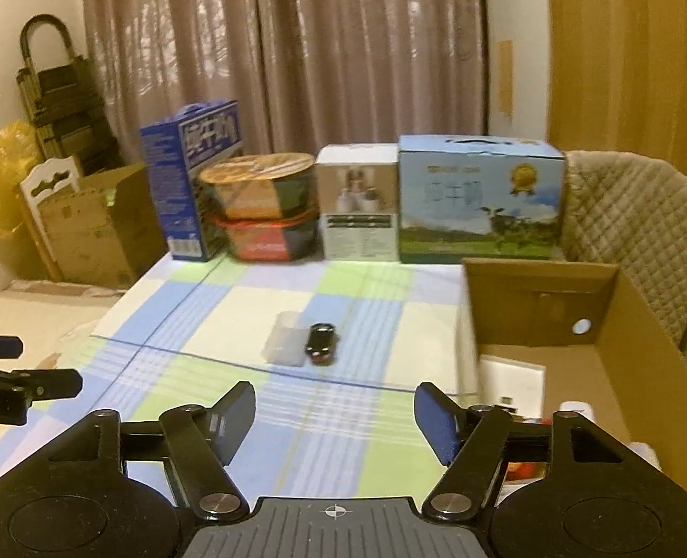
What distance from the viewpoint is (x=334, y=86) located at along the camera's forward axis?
4.879 feet

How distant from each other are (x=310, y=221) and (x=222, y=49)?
125.5 cm

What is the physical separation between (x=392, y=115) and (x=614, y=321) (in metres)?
1.282

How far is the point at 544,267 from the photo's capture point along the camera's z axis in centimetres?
42.0

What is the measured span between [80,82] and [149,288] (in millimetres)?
1702

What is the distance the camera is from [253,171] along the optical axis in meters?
0.633

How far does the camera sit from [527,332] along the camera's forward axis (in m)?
0.471

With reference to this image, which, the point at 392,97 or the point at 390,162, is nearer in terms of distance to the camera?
the point at 390,162

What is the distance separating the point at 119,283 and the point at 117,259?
0.103 m

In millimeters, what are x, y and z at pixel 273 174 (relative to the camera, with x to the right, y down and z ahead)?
(-111, -169, 614)

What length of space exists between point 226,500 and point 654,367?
43.0 cm

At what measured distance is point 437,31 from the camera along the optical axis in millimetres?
1267

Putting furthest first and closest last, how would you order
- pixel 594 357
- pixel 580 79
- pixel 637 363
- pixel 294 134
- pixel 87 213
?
pixel 294 134 > pixel 87 213 > pixel 580 79 > pixel 594 357 > pixel 637 363

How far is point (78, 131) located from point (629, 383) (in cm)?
223.7

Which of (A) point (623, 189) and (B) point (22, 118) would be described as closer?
(A) point (623, 189)

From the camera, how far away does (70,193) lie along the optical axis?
1196 millimetres

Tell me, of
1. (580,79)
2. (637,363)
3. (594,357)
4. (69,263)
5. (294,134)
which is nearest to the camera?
(637,363)

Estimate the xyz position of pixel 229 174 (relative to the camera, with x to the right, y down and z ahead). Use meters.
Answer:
(-0.192, -0.179, 0.636)

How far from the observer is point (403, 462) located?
36.7 cm

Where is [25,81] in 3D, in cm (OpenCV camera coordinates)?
(-146.2, -94.5, 121.1)

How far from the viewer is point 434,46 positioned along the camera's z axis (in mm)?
1294

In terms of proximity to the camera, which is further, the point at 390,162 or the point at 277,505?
the point at 390,162

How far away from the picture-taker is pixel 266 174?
611 mm
